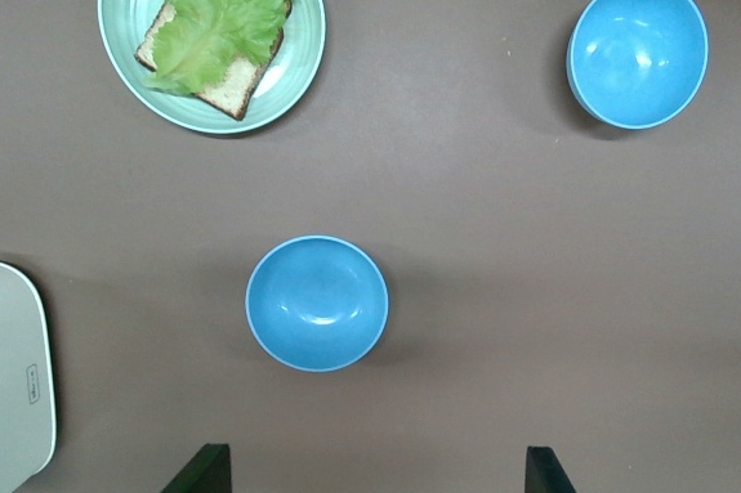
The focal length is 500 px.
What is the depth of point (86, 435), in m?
0.54
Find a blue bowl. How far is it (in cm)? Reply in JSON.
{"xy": [638, 44], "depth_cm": 50.3}
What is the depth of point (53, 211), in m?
0.49
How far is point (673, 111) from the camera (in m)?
0.49
